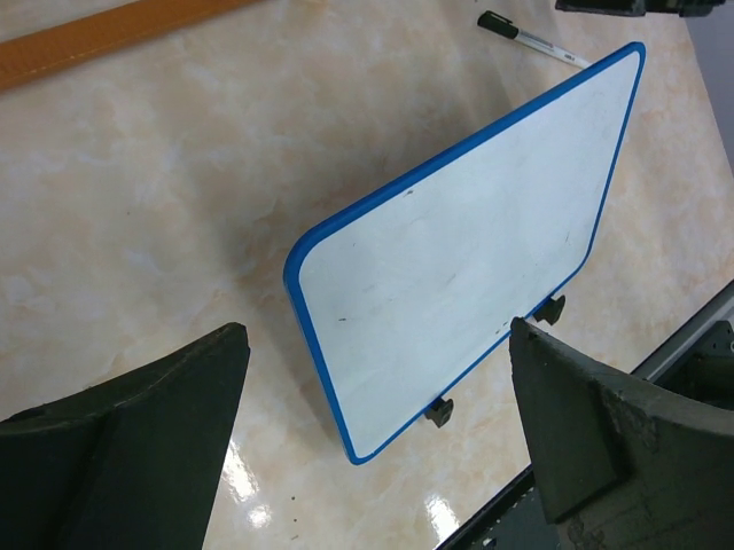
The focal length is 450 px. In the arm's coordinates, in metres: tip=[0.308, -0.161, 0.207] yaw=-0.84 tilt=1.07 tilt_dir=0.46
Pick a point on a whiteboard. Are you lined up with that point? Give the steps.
Whiteboard: pixel (408, 285)
Spot straight below the gripper: (311, 334)
Gap right in the image ≈ 0.058 m
Gap up in the image ≈ 0.027 m
Image right, in the arm's axes = (cos(yaw), sin(yaw)) = (cos(-0.84), sin(-0.84)) = (0.667, -0.745)
Image up, in the arm's axes = (-sin(yaw), cos(yaw)) = (0.745, 0.667)
Move = gap right × image right + gap up × image up = 0.058 × (0.667, -0.745) + 0.027 × (0.745, 0.667) = (0.059, -0.025) m
Target = tip + move = (0.308, -0.161) + (0.059, -0.025) = (0.367, -0.186) m
Distance to move = √(0.059² + (-0.025)²) = 0.064 m
Lined up (within 0.02 m)? 0.064 ≥ 0.02, so no
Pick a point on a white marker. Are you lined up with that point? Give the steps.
White marker: pixel (490, 22)
Spot straight below the gripper: (311, 334)
Gap right in the image ≈ 0.204 m
Gap up in the image ≈ 0.299 m
Image right, in the arm's axes = (cos(yaw), sin(yaw)) = (cos(-0.84), sin(-0.84)) = (0.667, -0.745)
Image up, in the arm's axes = (-sin(yaw), cos(yaw)) = (0.745, 0.667)
Move = gap right × image right + gap up × image up = 0.204 × (0.667, -0.745) + 0.299 × (0.745, 0.667) = (0.359, 0.047) m
Target = tip + move = (0.308, -0.161) + (0.359, 0.047) = (0.667, -0.114) m
Distance to move = √(0.359² + 0.047²) = 0.362 m
Lined up (within 0.02 m)? 0.362 ≥ 0.02, so no
